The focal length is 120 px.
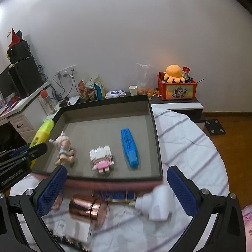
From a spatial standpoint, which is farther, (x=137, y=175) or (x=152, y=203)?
(x=137, y=175)

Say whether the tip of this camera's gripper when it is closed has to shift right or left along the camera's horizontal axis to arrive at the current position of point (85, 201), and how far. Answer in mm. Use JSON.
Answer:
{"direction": "left", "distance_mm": 53}

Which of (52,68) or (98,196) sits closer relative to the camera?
(98,196)

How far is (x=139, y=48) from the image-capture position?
35.24 inches

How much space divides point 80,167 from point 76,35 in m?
1.141

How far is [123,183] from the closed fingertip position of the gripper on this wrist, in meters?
0.056

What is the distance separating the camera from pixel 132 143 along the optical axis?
25.4 centimetres

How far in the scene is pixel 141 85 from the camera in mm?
1059

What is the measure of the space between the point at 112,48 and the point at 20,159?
1.091m

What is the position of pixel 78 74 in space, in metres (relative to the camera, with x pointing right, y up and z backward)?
(-0.471, 0.531, -1.072)

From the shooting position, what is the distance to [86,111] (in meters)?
0.358

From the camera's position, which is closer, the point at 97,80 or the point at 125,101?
the point at 125,101

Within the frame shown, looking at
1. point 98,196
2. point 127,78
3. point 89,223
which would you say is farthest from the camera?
point 127,78

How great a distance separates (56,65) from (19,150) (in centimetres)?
122.4

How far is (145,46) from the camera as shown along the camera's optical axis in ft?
2.874

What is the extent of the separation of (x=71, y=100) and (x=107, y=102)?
39.35 inches

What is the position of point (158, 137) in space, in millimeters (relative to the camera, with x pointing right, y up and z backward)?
(78, -27, -275)

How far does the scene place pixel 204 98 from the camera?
3.807 ft

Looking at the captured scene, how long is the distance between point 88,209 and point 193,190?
146 millimetres

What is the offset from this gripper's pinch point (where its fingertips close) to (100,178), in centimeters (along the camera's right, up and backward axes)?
(-2.7, -3.2, -3.3)

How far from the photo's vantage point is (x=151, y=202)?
0.139m

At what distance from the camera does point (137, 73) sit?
104.8 cm

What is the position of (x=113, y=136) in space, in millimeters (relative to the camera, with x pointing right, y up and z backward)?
(-31, -25, -298)

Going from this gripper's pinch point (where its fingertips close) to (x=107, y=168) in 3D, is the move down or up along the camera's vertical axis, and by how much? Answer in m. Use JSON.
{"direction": "down", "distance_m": 0.035}

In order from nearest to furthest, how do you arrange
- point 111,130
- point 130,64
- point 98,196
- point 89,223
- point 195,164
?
point 89,223 → point 98,196 → point 195,164 → point 111,130 → point 130,64

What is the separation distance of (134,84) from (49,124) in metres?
1.049

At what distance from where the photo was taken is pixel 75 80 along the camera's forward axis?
1.110m
